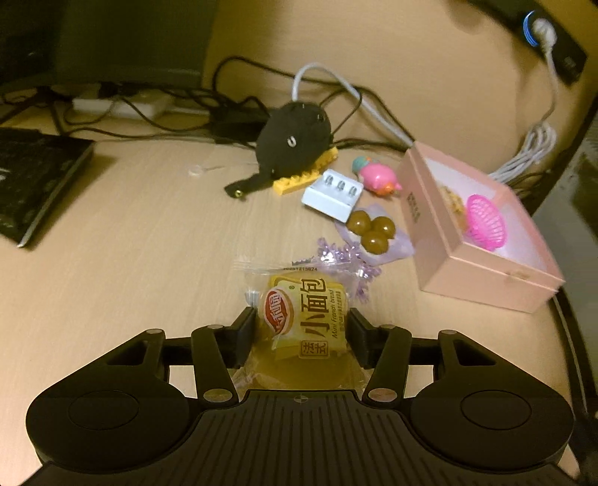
Which has the larger depth value, the spot at pixel 170,144 or the yellow mini bread packet @ 305,318? Answer: the spot at pixel 170,144
Quick one: the black plush @ 295,138 or the yellow brick @ 307,176, which is farther out from the camera? Answer: the yellow brick
between the white holder @ 333,194 and the pink toy @ 378,180 which is further from camera Answer: the pink toy
From the camera, how far is the pink basket @ 486,221? Answer: ~31.0 centimetres
If you measured straight from the white holder @ 333,194 to the pink toy @ 378,180 with a ruler, what would you get? Answer: ~7.9 centimetres
Is the spot at pixel 411,414 less than 2.3 centimetres away from where the picture was taken? (Y/N) Answer: N
Looking at this photo, what's the depth of the spot at pixel 174,176? Answer: ~25.9 centimetres
